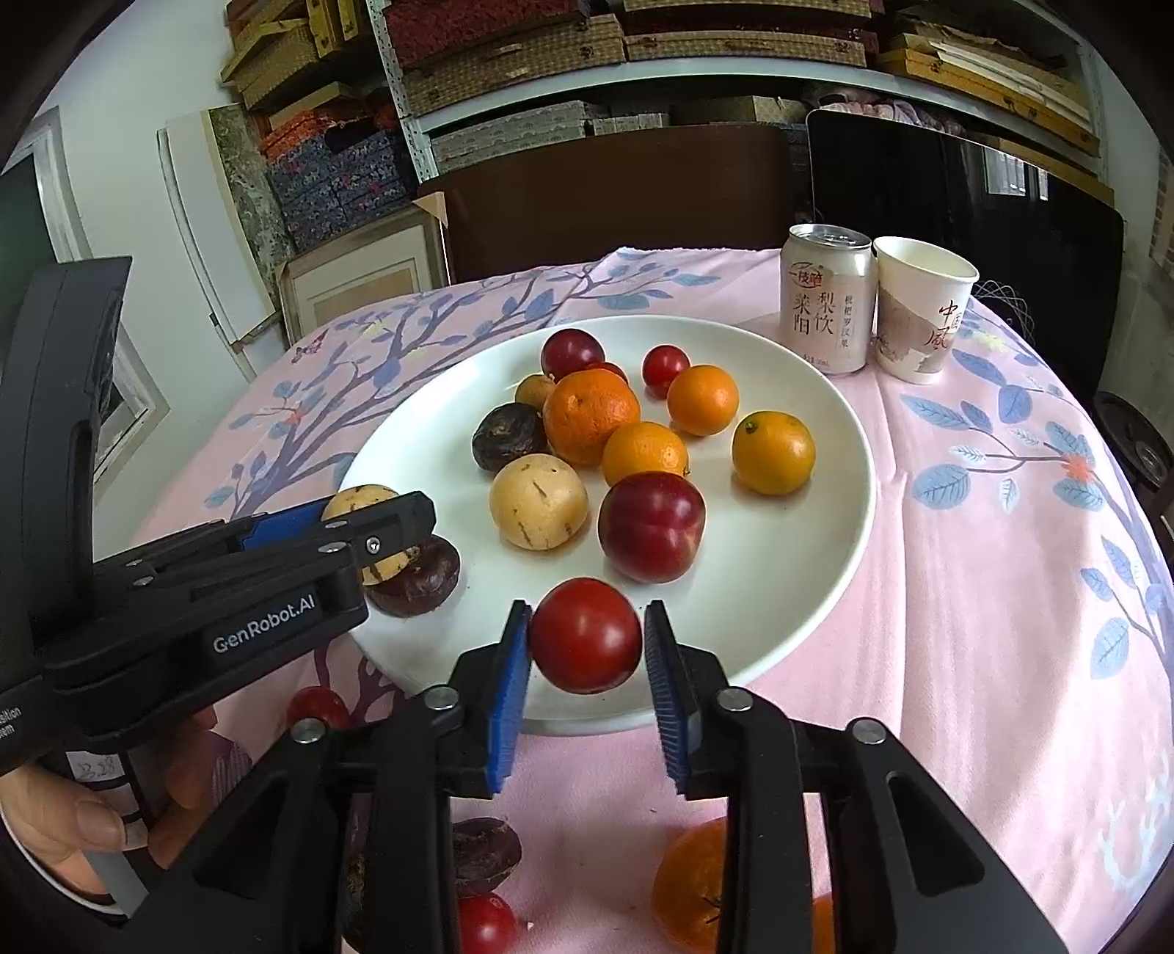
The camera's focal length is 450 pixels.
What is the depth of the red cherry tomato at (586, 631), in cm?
11.5
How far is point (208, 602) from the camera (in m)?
0.063
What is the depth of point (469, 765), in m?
0.066
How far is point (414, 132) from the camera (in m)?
0.793
